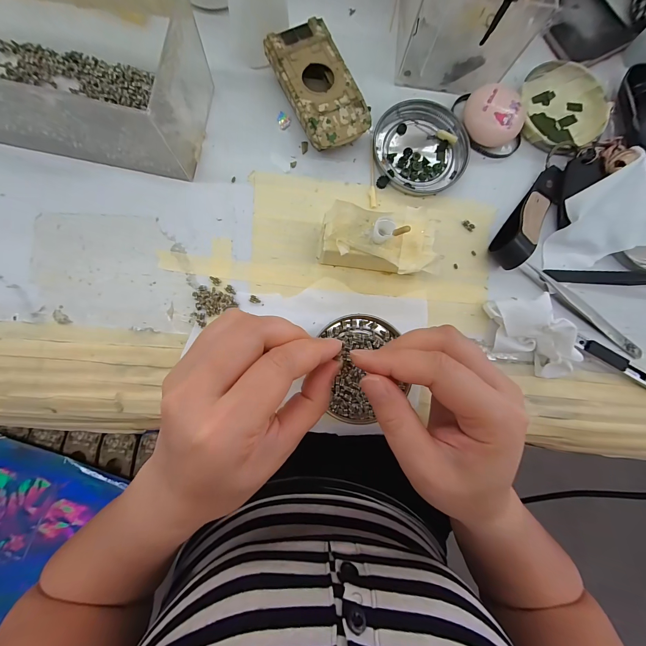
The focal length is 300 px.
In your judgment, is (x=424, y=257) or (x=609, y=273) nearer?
(x=424, y=257)

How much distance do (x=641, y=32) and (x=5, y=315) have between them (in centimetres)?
57.4

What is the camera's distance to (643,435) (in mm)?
239

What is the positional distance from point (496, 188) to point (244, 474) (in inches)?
11.37

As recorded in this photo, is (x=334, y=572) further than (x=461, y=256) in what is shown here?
No

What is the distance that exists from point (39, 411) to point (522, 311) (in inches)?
14.06

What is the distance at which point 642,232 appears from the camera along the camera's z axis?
0.801ft

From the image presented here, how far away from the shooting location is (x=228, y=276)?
0.761ft

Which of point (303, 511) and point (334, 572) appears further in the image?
point (303, 511)

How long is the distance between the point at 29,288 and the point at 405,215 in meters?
0.284

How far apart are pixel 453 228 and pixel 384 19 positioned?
0.197 metres

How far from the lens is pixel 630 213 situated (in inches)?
9.56

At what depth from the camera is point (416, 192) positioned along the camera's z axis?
24.9 centimetres

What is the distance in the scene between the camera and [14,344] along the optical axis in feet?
0.696

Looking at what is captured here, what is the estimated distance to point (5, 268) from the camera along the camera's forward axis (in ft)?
0.732

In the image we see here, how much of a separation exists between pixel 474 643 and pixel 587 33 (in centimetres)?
48.0

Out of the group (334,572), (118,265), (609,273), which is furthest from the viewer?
(609,273)

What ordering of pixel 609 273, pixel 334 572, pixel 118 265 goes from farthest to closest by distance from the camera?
pixel 609 273
pixel 118 265
pixel 334 572

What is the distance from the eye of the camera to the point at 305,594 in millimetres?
182

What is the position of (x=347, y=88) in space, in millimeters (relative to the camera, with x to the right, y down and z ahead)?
(19, -180, 228)

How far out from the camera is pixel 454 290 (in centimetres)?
24.3

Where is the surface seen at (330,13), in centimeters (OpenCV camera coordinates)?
(0.6, -27.1, 26.1)

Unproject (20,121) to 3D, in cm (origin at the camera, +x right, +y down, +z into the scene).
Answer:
(-21.5, -14.3, 21.1)
